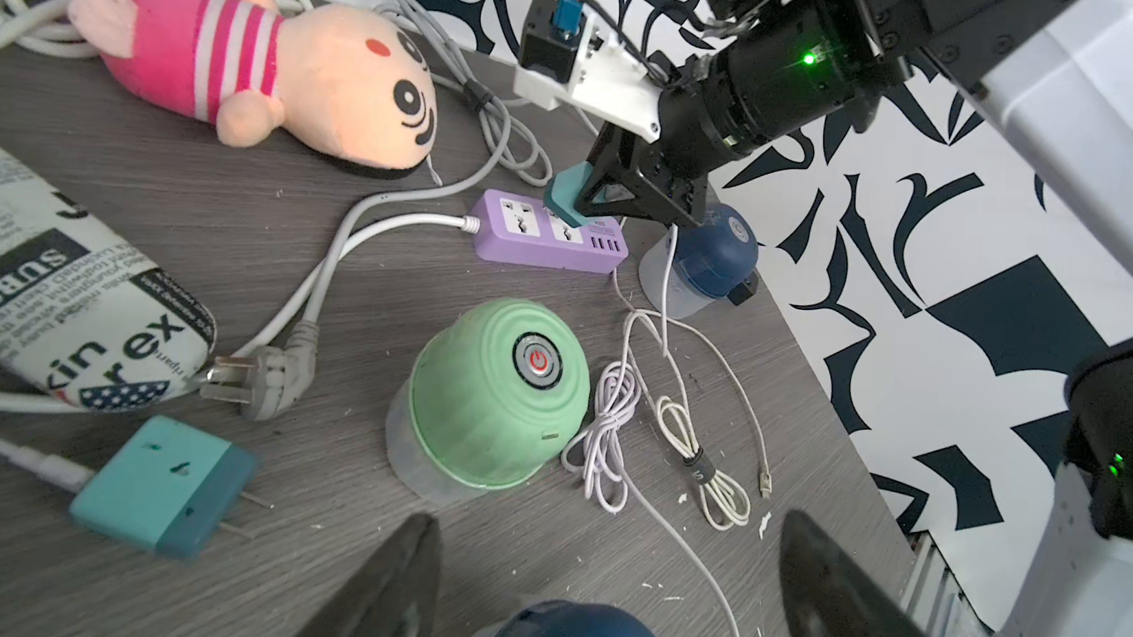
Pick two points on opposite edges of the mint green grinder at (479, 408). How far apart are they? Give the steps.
Actual size ≈ 12.4 cm
Opposite edges: (398, 477), (571, 332)
Size in the image = √((571 - 398)² + (477 - 332)²) = 226 px
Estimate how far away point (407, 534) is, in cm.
8.5
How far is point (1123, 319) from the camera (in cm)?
51.7
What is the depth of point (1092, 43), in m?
0.175
